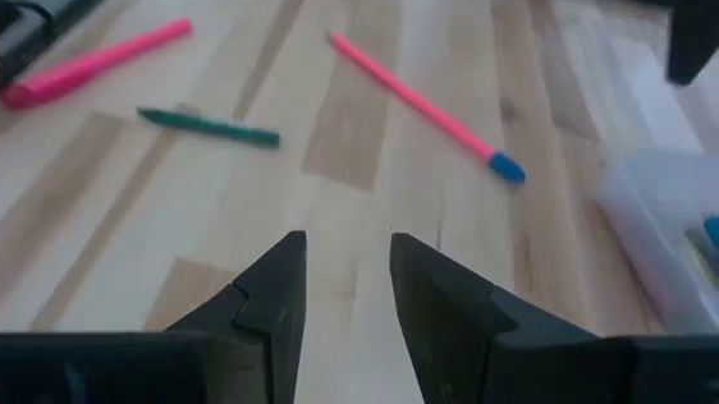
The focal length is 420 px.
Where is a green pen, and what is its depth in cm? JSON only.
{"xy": [210, 127], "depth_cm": 25.6}
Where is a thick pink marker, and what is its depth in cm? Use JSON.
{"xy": [92, 62], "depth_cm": 26.7}
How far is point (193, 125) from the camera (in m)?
0.255
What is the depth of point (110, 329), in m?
0.180
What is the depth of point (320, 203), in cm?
24.0
